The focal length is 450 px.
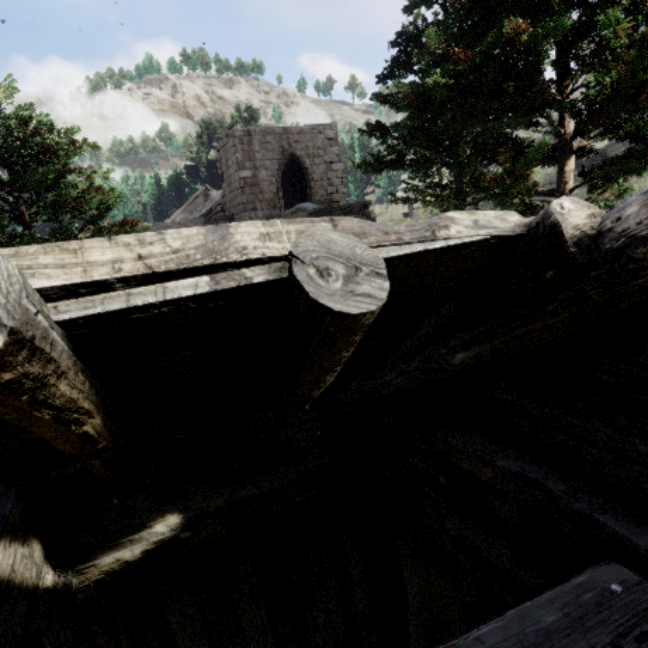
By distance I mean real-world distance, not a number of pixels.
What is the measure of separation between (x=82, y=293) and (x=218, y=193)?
118 feet

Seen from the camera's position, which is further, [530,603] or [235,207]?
[235,207]

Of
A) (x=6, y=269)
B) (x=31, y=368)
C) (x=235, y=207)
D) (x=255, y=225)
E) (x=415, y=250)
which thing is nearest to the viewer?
(x=6, y=269)

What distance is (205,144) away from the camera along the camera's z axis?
58.8m

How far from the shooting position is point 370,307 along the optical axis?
1.18 m

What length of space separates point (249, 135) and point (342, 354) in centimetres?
2406

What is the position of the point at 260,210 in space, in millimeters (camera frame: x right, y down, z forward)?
(-3438, -6127, 23792)

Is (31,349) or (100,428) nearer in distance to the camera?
(31,349)

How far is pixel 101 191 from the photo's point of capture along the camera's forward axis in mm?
11701

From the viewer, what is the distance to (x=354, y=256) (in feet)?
4.15

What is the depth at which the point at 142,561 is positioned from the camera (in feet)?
9.74

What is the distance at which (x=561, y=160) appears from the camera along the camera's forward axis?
7807 mm

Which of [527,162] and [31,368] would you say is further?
[527,162]

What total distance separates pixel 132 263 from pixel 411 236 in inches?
32.5

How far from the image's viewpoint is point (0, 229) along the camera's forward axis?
9.24 metres

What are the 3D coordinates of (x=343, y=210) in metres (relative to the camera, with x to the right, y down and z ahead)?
(0.92, -5.80, 22.76)

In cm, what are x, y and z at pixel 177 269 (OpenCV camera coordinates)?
(-38, -14, 113)

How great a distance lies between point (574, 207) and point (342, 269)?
0.88m

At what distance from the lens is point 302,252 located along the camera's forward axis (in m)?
1.22

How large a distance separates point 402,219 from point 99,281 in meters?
47.4

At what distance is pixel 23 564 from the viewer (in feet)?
7.24

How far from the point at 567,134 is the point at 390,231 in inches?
310

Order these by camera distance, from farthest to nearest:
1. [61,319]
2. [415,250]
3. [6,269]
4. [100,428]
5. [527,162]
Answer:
[527,162] → [100,428] → [415,250] → [61,319] → [6,269]
